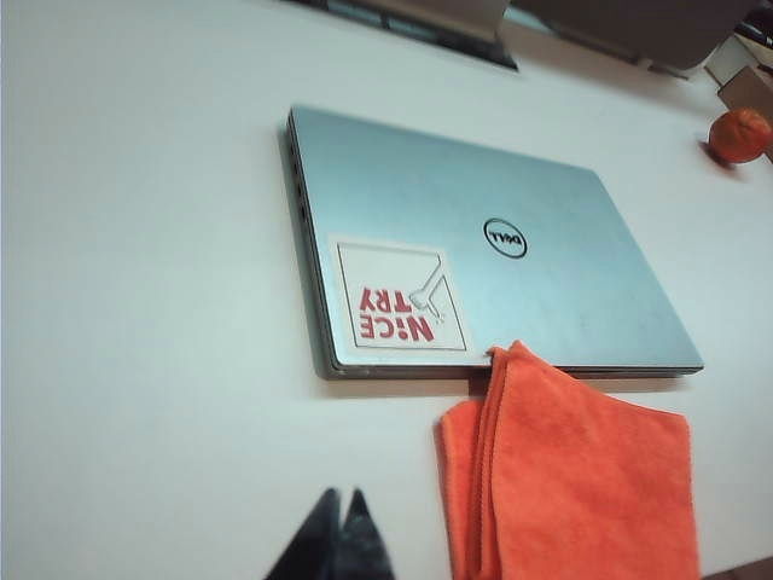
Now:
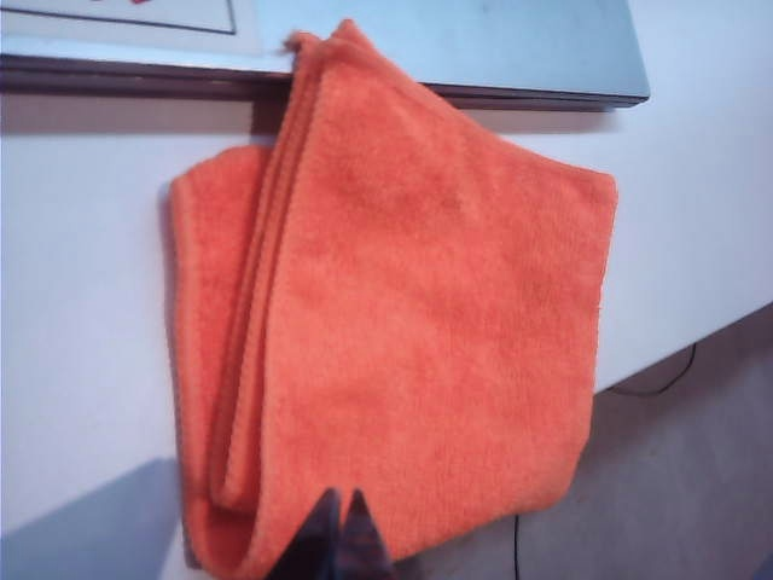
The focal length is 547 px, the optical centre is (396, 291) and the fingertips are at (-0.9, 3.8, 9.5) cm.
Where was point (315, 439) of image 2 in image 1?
[522, 555]
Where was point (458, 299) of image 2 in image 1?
[593, 489]
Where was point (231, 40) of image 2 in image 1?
[464, 353]
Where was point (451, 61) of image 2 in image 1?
[568, 352]
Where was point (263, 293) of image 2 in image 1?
[487, 472]
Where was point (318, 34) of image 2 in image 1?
[502, 347]
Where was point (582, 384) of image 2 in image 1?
[688, 556]
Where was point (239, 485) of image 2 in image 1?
[488, 571]
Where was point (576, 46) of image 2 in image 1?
[643, 340]
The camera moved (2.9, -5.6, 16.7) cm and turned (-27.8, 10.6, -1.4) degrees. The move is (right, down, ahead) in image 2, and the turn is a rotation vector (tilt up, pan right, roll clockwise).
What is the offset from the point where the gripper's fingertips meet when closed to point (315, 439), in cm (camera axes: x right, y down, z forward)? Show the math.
Same point in image 1: (522, 555)
Lens distortion: small
Without the rotation = (522, 555) rotated by (27.8, -10.6, 1.4) degrees = (407, 270)
Parallax in y = 270 - 439 = -169 px
Pixels from centre = 270 - 291 = -21 px
Depth = (focal length × move down - pixels from centre × move ahead) / parallax = (547 × (-5.6) - (-21) × 16.7) / (-169) = (-3063.2 - (-350.7)) / (-169) = -2712.5 / (-169) = 16.1 cm
Right of the camera = (x - centre x) × depth / focal length = (315 - 396) × 16.1 / 547 = -2.4 cm
Down from the camera = (y - centre y) × depth / focal length = (439 - 291) × 16.1 / 547 = 4.4 cm
Offset = (right, down, depth) - fingertips = (-2.4, 4.4, 16.1) - (-0.9, 3.8, 9.5) = (-1.5, 0.6, 6.6) cm
Between the fingers? no
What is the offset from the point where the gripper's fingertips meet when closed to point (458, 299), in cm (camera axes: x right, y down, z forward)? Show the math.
Same point in image 1: (593, 489)
Lens distortion: small
Without the rotation = (593, 489) rotated by (27.8, -10.6, 1.4) degrees = (475, 215)
Parallax in y = 215 - 299 = -84 px
Pixels from centre = 215 - 291 = -76 px
Depth = (focal length × move down - pixels from centre × move ahead) / parallax = (547 × (-5.6) - (-76) × 16.7) / (-84) = (-3063.2 - (-1269.2)) / (-84) = -1794 / (-84) = 21.4 cm
Right of the camera = (x - centre x) × depth / focal length = (458 - 396) × 21.4 / 547 = 2.4 cm
Down from the camera = (y - centre y) × depth / focal length = (299 - 291) × 21.4 / 547 = 0.3 cm
Offset = (right, down, depth) - fingertips = (2.4, 0.3, 21.4) - (-0.9, 3.8, 9.5) = (3.3, -3.5, 11.9) cm
Between the fingers? no
